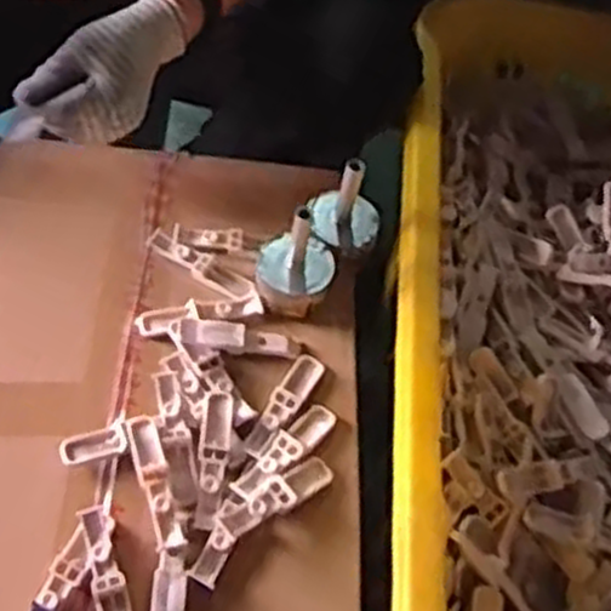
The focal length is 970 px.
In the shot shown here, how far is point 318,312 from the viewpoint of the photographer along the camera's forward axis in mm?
854

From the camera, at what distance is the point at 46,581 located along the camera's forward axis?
69.0 centimetres

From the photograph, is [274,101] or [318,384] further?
[274,101]

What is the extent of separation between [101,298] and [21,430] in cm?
14.3

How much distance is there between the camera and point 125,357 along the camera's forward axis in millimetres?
811

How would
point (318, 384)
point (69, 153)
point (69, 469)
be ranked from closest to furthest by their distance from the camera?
point (69, 469) < point (318, 384) < point (69, 153)

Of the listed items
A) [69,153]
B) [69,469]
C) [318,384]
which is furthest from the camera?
[69,153]

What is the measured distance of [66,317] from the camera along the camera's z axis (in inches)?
32.63

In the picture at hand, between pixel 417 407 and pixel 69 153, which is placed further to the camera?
pixel 69 153

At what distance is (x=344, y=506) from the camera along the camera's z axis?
75.7 cm

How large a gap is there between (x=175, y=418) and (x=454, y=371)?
25.6cm

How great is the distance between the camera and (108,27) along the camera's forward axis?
0.819 metres

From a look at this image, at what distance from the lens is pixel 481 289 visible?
930 mm

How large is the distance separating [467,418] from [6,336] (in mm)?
395

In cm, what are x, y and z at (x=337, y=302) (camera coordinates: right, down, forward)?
(2.6, -0.4, 86.1)

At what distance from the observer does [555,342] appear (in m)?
0.917

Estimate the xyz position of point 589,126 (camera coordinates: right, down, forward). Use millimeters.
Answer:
(322, -208, 1149)

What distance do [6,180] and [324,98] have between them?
314mm

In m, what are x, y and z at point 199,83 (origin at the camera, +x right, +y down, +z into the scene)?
(-0.175, -0.368, 1.568)

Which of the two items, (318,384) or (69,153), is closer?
(318,384)

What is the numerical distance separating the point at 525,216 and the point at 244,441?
1.341ft

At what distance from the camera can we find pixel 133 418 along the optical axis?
29.98 inches

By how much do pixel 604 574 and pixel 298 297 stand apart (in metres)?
0.322
